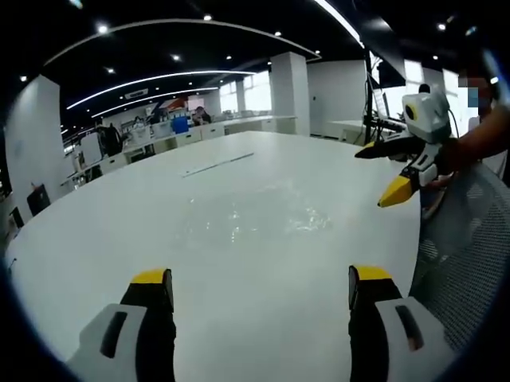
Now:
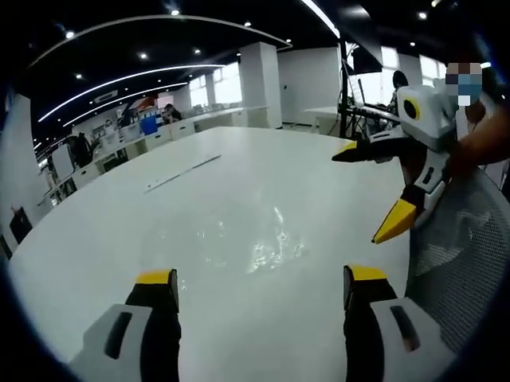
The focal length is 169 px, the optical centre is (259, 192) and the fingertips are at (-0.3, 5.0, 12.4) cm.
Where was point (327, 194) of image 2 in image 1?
[348, 188]
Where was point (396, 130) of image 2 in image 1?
[405, 132]
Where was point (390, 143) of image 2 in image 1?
[400, 141]
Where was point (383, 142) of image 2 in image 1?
[394, 141]
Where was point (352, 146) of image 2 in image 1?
[370, 145]
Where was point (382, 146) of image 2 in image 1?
[393, 144]
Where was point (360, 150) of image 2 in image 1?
[376, 148]
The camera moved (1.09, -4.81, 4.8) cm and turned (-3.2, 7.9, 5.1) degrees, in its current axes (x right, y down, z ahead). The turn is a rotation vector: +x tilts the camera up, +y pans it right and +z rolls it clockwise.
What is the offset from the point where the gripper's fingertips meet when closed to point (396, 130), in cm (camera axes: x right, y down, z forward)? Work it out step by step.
Same point in image 1: (405, 132)
Lens distortion: too large to triangulate
Depth by eye ≈ 17.9 cm
Right of the camera ≈ 20.7 cm
Down from the camera ≈ -9.3 cm
Offset = (right, down, depth) - fingertips = (20.7, -9.3, 17.9) - (-0.3, 5.0, 12.4) = (21.0, -14.3, 5.5) cm
Between the fingers? no
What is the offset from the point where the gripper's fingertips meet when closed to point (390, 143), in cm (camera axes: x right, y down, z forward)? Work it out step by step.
Same point in image 1: (400, 141)
Lens distortion: too large to triangulate
Depth by eye ≈ 17.5 cm
Right of the camera ≈ 18.3 cm
Down from the camera ≈ -6.8 cm
Offset = (right, down, depth) - fingertips = (18.3, -6.8, 17.5) - (-0.3, 5.0, 12.4) = (18.6, -11.8, 5.1) cm
Between the fingers? no
